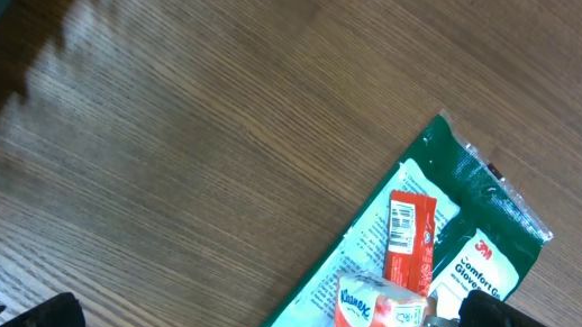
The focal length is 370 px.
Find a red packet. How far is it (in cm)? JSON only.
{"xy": [411, 223], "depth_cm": 23.0}
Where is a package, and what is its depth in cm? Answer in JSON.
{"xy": [379, 307], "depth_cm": 18.9}
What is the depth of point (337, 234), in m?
0.245
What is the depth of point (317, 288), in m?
0.231
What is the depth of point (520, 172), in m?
0.275
